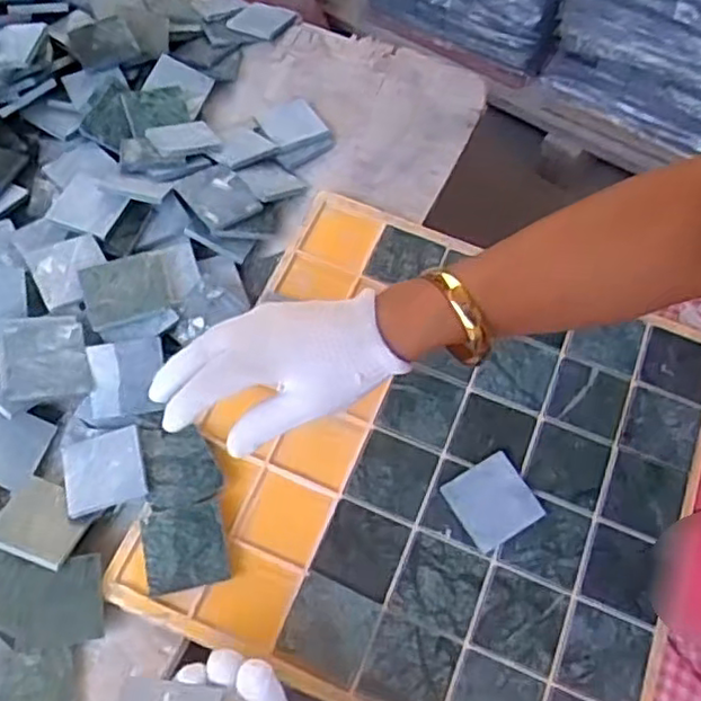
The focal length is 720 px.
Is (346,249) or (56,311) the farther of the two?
(346,249)

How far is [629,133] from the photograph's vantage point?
1105 millimetres

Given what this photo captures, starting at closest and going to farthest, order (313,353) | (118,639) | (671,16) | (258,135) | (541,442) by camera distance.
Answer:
(313,353)
(118,639)
(541,442)
(258,135)
(671,16)

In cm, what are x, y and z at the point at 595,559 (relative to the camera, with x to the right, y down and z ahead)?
(15.3, 13.0, 45.1)

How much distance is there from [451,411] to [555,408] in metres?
0.07

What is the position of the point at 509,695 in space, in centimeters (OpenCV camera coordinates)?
(9.2, 20.0, 41.7)

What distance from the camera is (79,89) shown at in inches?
23.75

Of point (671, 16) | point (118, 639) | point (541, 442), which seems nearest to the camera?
point (118, 639)

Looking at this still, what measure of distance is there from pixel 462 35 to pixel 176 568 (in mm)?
1101

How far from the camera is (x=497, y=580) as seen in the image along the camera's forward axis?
0.44 m

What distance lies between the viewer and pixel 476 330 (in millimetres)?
416

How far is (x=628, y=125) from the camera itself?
1.10 meters

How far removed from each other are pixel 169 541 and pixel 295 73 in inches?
17.63

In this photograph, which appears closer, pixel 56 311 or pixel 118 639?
pixel 118 639

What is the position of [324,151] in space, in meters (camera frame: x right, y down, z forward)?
(-0.022, -0.167, 0.607)

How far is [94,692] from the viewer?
0.42m

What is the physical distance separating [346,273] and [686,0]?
25.81 inches

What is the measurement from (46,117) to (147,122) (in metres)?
0.09

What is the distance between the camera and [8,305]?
18.85 inches

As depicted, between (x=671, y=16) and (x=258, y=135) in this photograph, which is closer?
(x=258, y=135)

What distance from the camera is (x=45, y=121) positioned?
59.9cm

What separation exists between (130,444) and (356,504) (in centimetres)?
15.1

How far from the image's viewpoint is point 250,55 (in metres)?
0.68
